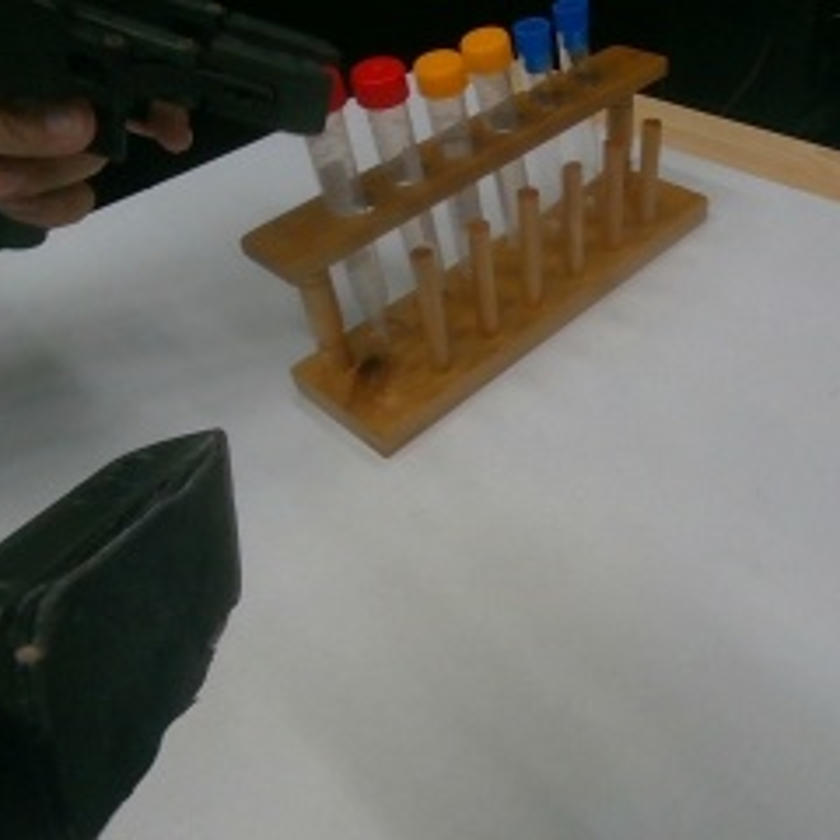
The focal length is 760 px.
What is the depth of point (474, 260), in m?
0.32
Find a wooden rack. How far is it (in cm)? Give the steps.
Position in the image: (477, 313)
Edges: (437, 138), (542, 339)
Size in pixels = √((542 − 437)² + (339 − 138)²) = 227 px
Actual size ≈ 10.1 cm
Depth = focal length × actual size / size in pixels = 760 × 10.1 / 227 = 33.8 cm
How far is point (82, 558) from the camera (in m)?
0.06
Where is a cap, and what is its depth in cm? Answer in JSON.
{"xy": [379, 85], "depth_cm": 28.1}
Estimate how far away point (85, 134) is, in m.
0.26
